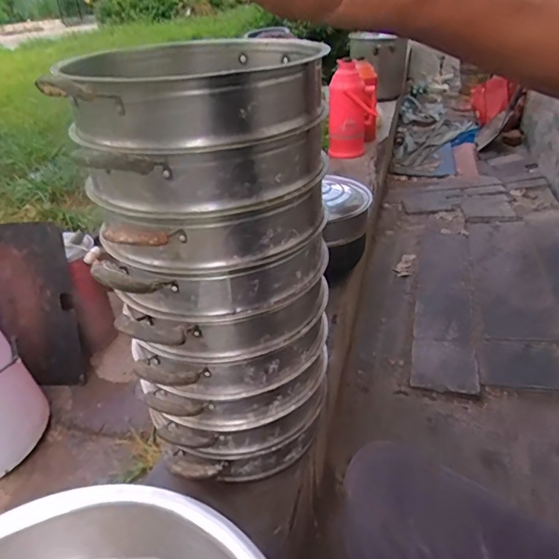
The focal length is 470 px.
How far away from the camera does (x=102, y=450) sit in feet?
3.304

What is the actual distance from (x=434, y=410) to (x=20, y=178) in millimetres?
2312

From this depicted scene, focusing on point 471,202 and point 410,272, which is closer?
point 410,272

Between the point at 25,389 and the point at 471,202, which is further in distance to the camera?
the point at 471,202

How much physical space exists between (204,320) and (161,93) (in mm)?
265

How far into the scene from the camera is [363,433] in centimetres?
118.6

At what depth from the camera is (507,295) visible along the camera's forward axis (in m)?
1.593

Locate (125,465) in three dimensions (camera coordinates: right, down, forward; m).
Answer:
(-0.316, 0.383, 0.964)

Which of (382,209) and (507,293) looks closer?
(507,293)

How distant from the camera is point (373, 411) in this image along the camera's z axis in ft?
4.061

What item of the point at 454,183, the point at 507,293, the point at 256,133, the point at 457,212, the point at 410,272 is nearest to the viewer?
the point at 256,133

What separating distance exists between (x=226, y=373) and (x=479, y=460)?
0.765 metres

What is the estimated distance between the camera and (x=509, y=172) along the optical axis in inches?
103.79

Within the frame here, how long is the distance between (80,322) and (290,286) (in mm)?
783

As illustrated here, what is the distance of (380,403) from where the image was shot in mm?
1262

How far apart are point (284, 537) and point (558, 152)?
248.0 cm

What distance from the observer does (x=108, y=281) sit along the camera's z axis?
0.516m

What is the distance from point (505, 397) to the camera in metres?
1.239

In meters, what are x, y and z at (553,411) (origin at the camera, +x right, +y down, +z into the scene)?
(0.699, 0.336, 1.197)

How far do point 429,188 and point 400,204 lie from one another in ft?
0.893

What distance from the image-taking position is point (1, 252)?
1.079m

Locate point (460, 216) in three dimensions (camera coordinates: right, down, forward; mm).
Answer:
(833, -291, 2155)

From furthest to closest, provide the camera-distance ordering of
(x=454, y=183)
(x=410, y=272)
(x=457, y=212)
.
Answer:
(x=454, y=183) → (x=457, y=212) → (x=410, y=272)
